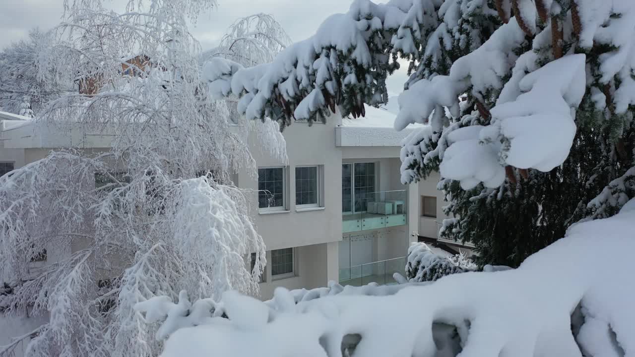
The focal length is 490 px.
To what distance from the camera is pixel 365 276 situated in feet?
40.1

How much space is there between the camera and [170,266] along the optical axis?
6059 mm

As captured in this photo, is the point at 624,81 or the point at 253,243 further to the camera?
the point at 253,243

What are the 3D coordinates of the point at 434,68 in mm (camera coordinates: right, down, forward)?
(529, -497, 2229)

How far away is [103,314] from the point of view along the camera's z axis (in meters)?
6.16

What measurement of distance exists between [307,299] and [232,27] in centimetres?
648

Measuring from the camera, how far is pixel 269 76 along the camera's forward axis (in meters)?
2.38

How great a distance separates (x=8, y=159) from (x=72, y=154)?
471 centimetres

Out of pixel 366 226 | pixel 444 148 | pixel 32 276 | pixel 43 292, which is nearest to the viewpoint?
pixel 444 148

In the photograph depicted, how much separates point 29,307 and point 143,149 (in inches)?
120

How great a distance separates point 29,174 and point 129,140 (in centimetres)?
123

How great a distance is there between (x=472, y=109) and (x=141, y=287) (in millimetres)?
4197

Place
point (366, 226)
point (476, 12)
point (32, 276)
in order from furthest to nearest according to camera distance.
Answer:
1. point (366, 226)
2. point (32, 276)
3. point (476, 12)

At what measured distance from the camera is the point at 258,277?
672cm

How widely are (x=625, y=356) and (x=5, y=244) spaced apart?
616 cm

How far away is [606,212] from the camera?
2531 millimetres

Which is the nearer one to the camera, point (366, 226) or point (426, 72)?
point (426, 72)

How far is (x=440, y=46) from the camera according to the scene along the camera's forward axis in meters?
2.19

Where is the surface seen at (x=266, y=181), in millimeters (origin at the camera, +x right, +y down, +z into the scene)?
(-1119, 70, 10773)

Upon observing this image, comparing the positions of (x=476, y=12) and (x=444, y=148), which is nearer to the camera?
(x=476, y=12)

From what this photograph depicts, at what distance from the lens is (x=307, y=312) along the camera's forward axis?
157 cm

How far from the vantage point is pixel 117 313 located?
17.5 feet

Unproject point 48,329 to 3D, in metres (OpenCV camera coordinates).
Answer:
(-3.10, 1.75, 5.70)
